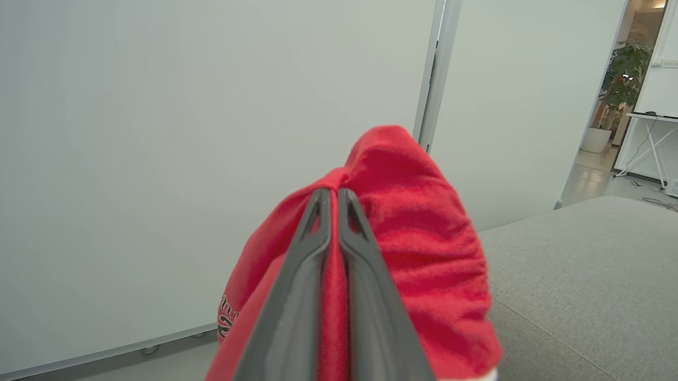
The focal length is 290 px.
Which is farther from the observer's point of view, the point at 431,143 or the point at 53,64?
the point at 431,143

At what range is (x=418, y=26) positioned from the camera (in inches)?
26.49

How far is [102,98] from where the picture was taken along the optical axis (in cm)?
41.3

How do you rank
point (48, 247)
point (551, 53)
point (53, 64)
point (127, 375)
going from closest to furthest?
1. point (53, 64)
2. point (48, 247)
3. point (127, 375)
4. point (551, 53)

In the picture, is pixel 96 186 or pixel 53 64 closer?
pixel 53 64

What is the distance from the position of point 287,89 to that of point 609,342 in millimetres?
645

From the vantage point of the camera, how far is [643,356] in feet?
1.209

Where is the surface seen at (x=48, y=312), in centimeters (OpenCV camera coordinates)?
(-52.1, 22.2, 47.7)

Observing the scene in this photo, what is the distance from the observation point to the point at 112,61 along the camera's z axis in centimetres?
40.2

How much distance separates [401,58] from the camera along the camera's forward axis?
2.231 ft

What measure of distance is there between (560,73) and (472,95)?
18.69 inches

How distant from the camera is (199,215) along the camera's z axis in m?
0.562

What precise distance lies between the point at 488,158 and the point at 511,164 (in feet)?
0.518

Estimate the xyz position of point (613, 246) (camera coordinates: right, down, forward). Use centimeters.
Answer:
(58.6, 12.1, 62.0)

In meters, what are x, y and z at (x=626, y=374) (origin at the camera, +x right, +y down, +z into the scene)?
(0.362, 0.232, 0.358)

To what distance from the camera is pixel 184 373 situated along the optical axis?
621 millimetres

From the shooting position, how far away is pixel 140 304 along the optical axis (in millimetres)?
562

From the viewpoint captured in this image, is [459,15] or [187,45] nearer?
[187,45]

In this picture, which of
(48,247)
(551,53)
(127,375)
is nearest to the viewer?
(48,247)

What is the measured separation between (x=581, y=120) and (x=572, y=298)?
1.146m

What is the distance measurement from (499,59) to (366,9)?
1.628 ft

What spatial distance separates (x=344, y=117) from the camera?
0.657 m

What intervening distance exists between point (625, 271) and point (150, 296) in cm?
91.5
